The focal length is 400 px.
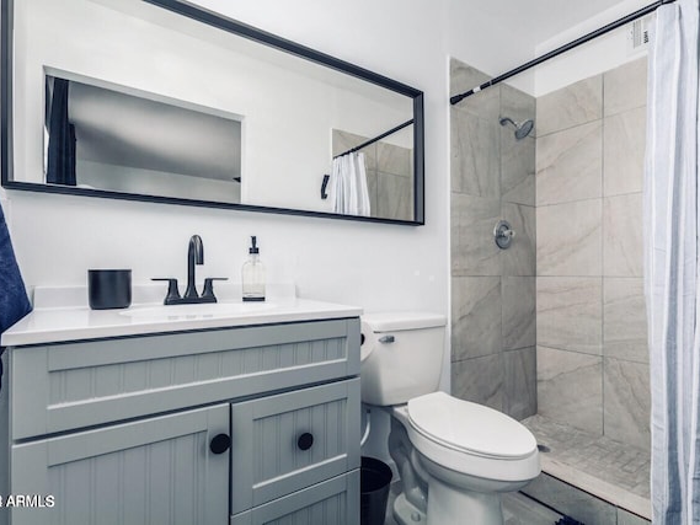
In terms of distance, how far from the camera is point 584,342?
7.24ft

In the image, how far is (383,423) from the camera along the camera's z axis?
5.85 ft

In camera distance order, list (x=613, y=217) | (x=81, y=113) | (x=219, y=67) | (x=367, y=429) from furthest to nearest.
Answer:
(x=613, y=217) → (x=367, y=429) → (x=219, y=67) → (x=81, y=113)

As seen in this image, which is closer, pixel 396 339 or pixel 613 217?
pixel 396 339

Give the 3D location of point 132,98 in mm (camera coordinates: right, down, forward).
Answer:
(-669, -503, 1246)

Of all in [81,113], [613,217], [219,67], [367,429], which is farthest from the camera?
[613,217]

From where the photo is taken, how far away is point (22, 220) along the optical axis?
1.11m

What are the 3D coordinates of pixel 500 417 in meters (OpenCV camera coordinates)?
(0.53, 0.55, 1.39)

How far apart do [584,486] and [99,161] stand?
6.97 feet

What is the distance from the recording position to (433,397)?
1546mm

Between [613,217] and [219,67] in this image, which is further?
[613,217]

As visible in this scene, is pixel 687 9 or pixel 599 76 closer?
pixel 687 9

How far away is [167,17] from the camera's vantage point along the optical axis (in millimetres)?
1286

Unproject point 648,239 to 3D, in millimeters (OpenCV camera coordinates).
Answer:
(1037, -81, 1356)

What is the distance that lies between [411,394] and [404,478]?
1.17ft

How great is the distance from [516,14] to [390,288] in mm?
1675

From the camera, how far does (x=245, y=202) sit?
142cm

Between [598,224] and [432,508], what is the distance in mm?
1708

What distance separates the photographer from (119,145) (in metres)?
1.23

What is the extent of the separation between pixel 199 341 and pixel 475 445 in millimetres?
844

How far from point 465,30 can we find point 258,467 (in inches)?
87.5

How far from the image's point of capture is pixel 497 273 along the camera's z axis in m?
2.21

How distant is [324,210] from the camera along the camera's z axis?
1598 mm
